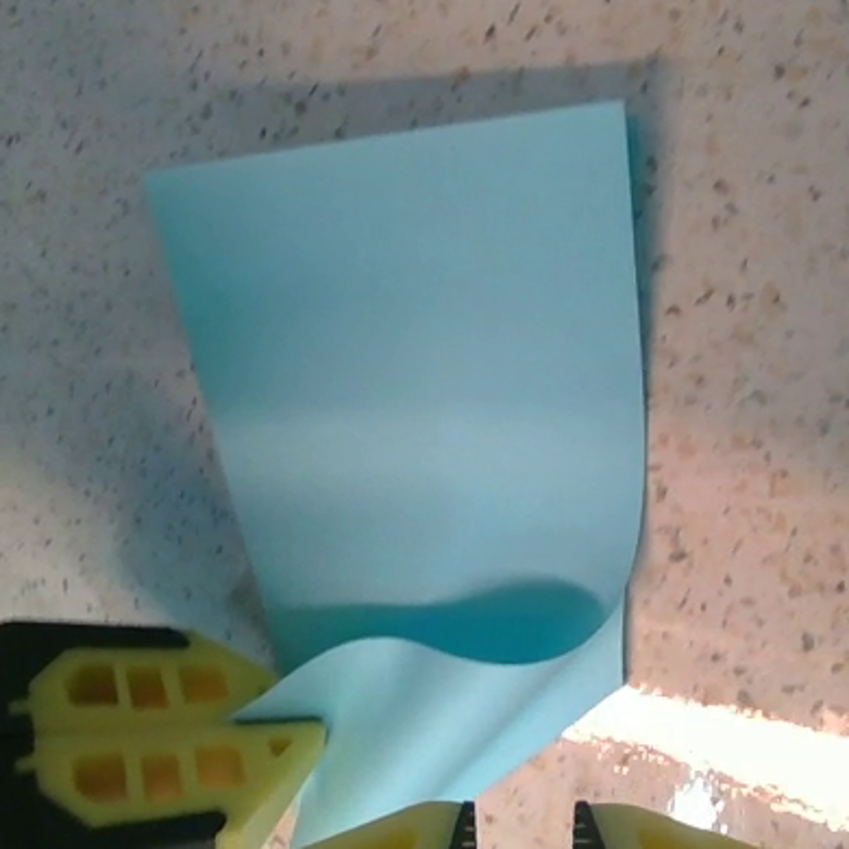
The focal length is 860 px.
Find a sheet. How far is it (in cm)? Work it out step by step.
Location: (423, 366)
Edge pixels: (384, 136), (495, 781)
Span in the image = sqrt((495 - 384)**2 + (781 - 136)**2) = 654 px
Actual span ~ 13.3 cm
Depth = focal length * actual span / span in the image = 860 * 13.3 / 654 = 17.5 cm
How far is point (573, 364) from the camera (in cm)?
15.5
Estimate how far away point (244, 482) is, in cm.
20.5
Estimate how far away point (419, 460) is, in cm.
17.8
